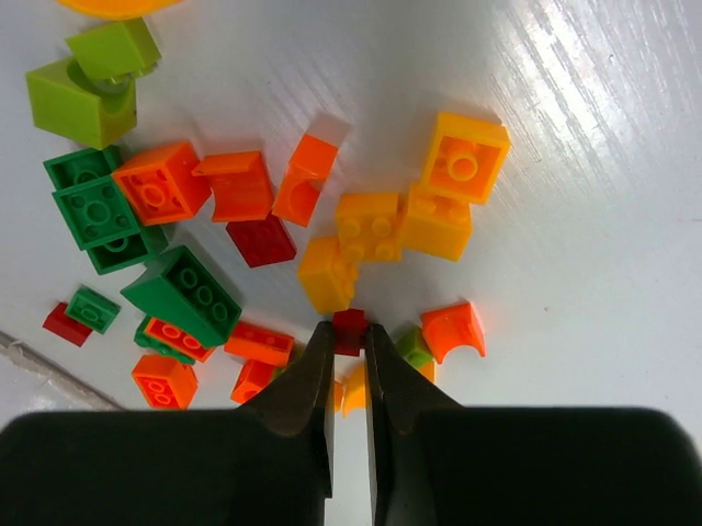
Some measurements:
In the real scene, the point at (670, 218) and the point at (459, 189) are separated by 0.06 m, point to point.
Looking through the camera, the point at (670, 218) is about 0.11 m away.
The image puts the point at (238, 256) at a depth of 0.14 m.
When the point at (143, 214) and the point at (200, 342) are compared by distance to the camera, the closer is the point at (143, 214).
distance from the point at (372, 225) to the point at (149, 207) is roughly 0.06 m
Looking through the camera, the point at (149, 207) is about 0.11 m away.
From the look of it, the point at (459, 189) is 0.10 m from the camera.
The 3D distance between the point at (238, 256) and the point at (143, 214) comes to 0.03 m.
